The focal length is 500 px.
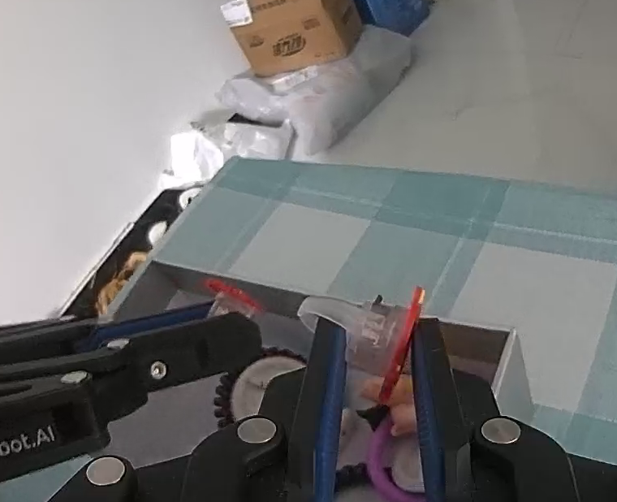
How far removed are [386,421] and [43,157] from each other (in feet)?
3.27

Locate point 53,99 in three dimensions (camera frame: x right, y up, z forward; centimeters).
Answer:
(-54.7, 30.0, 92.5)

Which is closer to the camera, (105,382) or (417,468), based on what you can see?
(105,382)

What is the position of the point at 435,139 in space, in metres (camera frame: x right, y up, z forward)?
(0.258, 0.228, 0.983)

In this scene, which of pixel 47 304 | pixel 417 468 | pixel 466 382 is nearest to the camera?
pixel 466 382

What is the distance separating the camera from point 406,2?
49.49 inches

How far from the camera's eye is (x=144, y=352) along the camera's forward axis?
13.9 cm

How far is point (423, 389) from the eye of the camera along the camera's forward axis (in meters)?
0.09

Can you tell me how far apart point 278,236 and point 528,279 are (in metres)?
0.16

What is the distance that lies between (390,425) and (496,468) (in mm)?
118

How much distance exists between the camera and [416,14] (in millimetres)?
1302

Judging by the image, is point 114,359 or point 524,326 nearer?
point 114,359

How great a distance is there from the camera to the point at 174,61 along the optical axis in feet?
3.63

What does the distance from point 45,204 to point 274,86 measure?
59.6 cm

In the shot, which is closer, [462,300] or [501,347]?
[501,347]

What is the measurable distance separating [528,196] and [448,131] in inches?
30.91

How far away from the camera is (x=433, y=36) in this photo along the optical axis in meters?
1.26

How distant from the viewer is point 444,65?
1.14 metres

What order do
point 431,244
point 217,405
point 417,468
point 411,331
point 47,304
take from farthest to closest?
1. point 47,304
2. point 431,244
3. point 217,405
4. point 417,468
5. point 411,331

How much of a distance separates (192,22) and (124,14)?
18.8 cm

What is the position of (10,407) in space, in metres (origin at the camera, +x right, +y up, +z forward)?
(-0.068, -0.036, 0.094)

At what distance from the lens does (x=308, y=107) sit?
3.500 ft

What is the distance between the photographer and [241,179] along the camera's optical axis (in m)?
0.38
